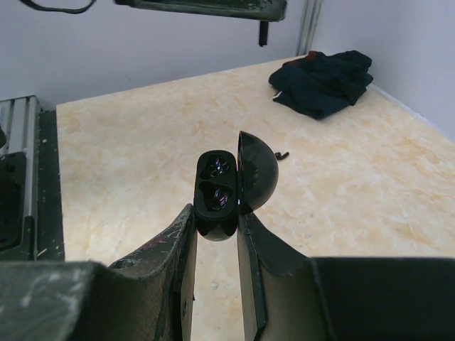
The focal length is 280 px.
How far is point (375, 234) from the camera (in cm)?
39.1
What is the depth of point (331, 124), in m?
0.571
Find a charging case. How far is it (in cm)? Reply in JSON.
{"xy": [215, 190], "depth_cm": 13.2}
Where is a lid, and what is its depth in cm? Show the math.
Position in the image: (257, 170)
Edges: (238, 172), (278, 172)
Size in pixels = 278 - 238 = 40 px
Physical size ≈ 1.8 cm
Depth = focal length · physical size / size in pixels = 280 · 1.8 / 40 = 12.6 cm
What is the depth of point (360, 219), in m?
0.409
